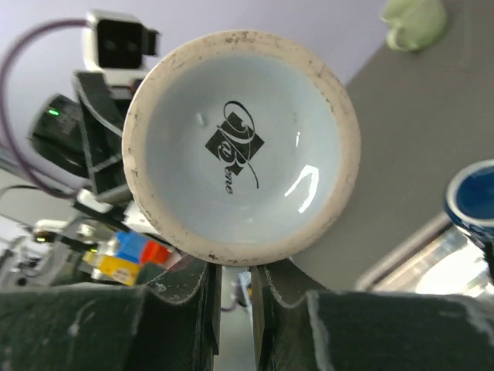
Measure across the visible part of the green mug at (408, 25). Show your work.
Physical size: about 10.3 cm
Opposite edges: (387, 25), (446, 25)
Size in the image = 446 - 387 = 59 px
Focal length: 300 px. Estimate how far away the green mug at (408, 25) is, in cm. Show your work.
Depth = focal length * physical size / size in the image = 300 * 10.3 / 59 = 52.4 cm
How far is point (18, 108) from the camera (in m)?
0.645
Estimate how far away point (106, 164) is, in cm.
22.1
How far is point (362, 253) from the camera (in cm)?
45.2
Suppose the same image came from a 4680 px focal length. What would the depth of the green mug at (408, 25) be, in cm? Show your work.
Depth = focal length * physical size / size in the image = 4680 * 10.3 / 59 = 817.0 cm
